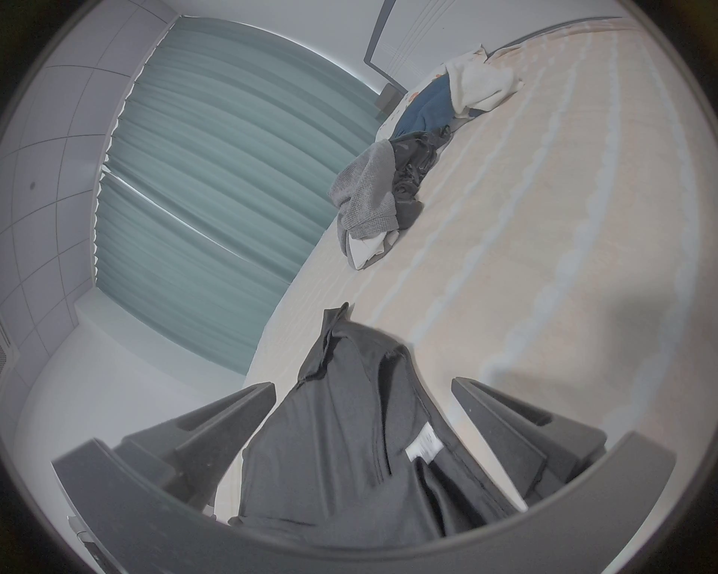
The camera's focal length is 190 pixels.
Measured from the camera, the surface at 416,235 is 26.2 centimeters away.
Measured from the camera, the surface at 254,254 sits behind the surface at 274,140 by 39.1 centimeters.
Between the surface at 377,277 and the surface at 526,189, the one more in the foreground is the surface at 526,189.
Along the camera's viewing axis, the surface at 362,385 is 19.3 centimeters out.
The surface at 526,189 lies at a distance from the surface at 254,254 of about 174.7 centimeters.
The range from the camera to the surface at 456,167 is 25.5 centimeters.
The estimated distance from the surface at 274,140 to the surface at 362,385 is 162.1 centimeters.
The Euclidean distance from the surface at 377,277 to the surface at 416,235 measures 8.7 centimeters.
